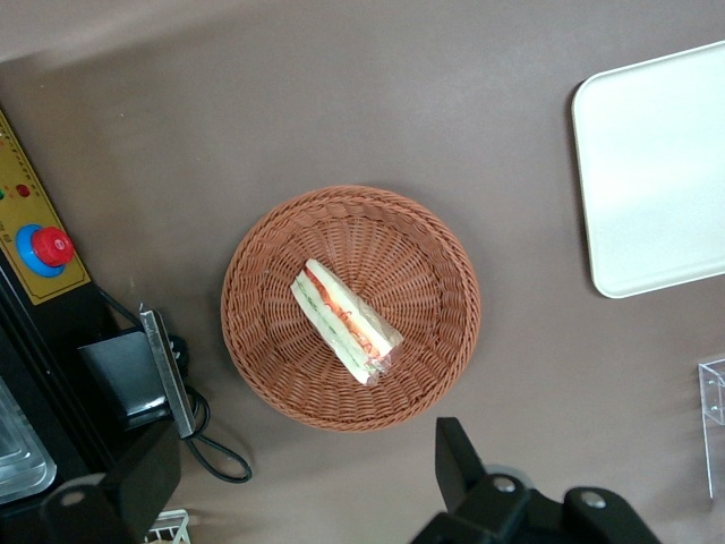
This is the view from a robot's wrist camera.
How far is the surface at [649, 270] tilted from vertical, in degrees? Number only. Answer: 89
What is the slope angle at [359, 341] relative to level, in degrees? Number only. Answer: 43
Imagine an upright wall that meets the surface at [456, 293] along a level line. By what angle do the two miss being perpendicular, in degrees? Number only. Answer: 66
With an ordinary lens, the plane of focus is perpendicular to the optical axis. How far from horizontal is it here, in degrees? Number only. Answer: 14
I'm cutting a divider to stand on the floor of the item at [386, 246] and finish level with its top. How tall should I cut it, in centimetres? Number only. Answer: 4.3
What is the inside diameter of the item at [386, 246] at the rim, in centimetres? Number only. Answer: 27.3
